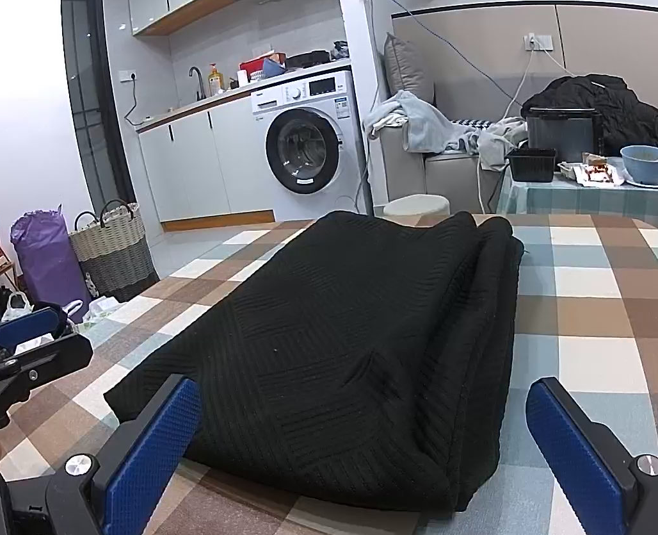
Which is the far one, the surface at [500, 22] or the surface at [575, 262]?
the surface at [500, 22]

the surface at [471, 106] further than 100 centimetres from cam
yes

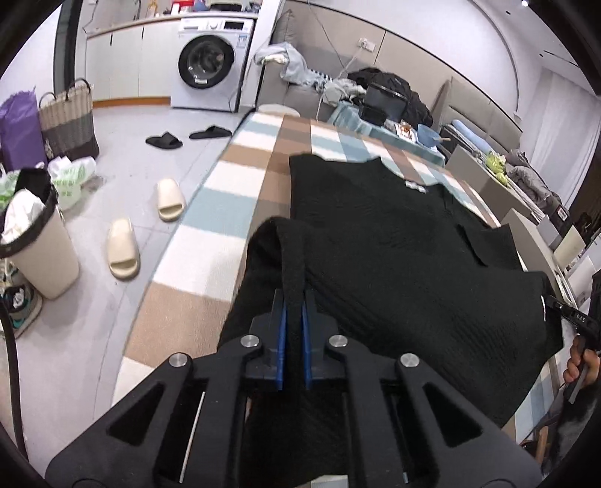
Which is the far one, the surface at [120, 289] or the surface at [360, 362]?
the surface at [120, 289]

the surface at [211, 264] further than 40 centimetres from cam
no

